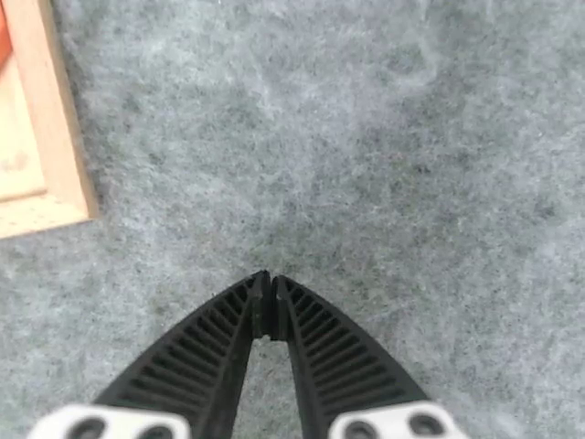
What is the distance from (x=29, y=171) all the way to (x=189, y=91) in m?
0.05

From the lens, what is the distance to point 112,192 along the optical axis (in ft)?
0.42

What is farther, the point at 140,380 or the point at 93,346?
the point at 93,346

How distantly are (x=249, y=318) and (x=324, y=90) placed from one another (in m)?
0.08

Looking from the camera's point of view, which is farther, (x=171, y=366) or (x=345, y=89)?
(x=345, y=89)

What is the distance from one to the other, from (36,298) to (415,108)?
0.444 ft

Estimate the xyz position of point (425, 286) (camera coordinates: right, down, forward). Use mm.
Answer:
(42, 23, 140)

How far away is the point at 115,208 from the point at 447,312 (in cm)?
11.4

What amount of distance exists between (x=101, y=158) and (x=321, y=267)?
0.253ft

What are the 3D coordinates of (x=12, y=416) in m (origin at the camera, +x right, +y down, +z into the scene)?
(-0.090, 0.062, 0.128)

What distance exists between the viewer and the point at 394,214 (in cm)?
13.9

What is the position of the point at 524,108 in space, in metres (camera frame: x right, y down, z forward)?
(0.077, -0.039, 0.143)

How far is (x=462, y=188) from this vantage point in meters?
0.14

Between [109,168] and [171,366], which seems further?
[109,168]

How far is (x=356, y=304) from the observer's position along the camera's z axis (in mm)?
138

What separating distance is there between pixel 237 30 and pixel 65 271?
0.09 metres

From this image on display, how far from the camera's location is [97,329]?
130mm

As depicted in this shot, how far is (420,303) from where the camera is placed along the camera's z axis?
0.14m

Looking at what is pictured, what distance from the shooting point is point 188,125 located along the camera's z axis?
13.1cm

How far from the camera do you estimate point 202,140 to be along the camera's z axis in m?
0.13

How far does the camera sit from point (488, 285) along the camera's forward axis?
0.14m
